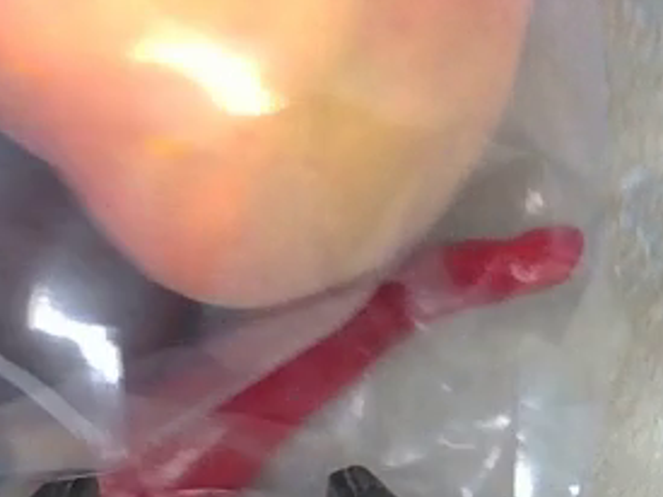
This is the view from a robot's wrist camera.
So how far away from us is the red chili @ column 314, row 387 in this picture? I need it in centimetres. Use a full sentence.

Relative to the camera, the red chili @ column 314, row 387 sits at a depth of 18.2 centimetres.

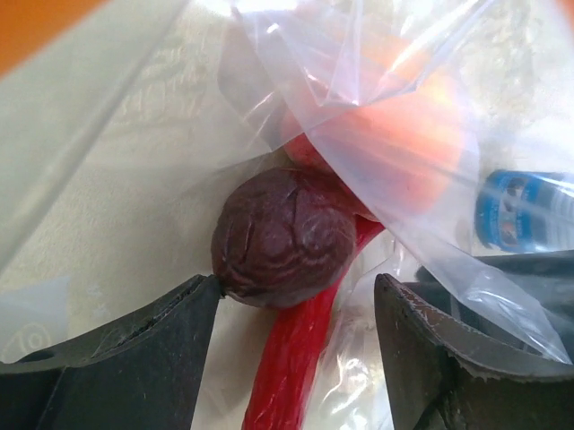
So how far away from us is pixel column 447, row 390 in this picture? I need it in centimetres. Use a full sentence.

Relative to the camera, pixel column 447, row 390 sits at a depth of 6.9 centimetres.

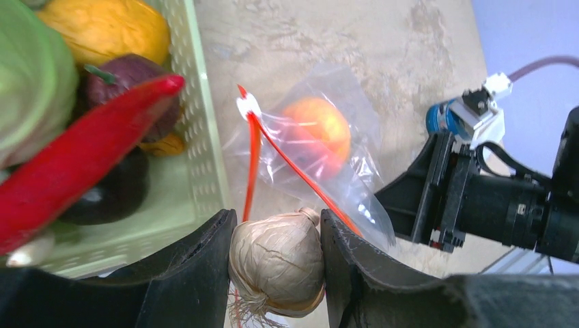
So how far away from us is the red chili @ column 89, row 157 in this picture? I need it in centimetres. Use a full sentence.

Relative to the camera, the red chili @ column 89, row 157 sits at a depth of 14.1 centimetres.

